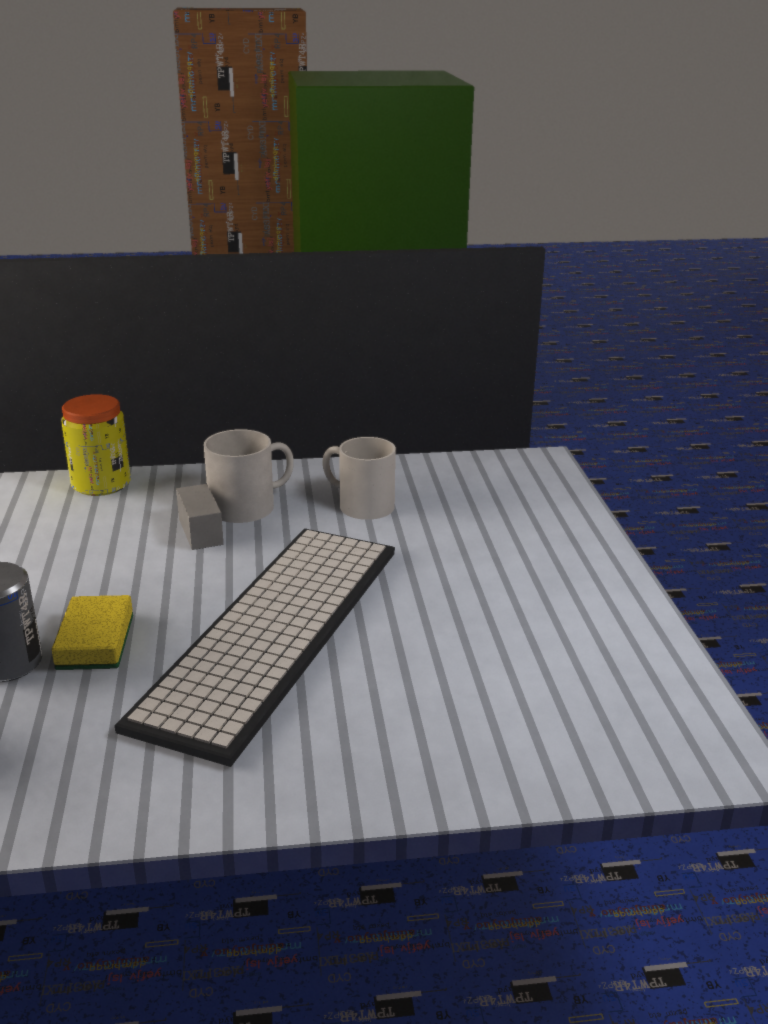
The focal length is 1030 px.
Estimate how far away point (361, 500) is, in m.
1.414
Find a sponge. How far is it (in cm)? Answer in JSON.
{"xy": [93, 633], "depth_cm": 113.1}
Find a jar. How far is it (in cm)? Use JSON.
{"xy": [95, 445], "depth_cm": 144.1}
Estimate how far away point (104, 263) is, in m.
1.664
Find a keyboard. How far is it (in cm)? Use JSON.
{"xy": [256, 649], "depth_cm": 112.9}
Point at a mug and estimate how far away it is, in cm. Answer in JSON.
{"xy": [364, 477], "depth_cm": 139.7}
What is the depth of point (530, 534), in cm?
139.4
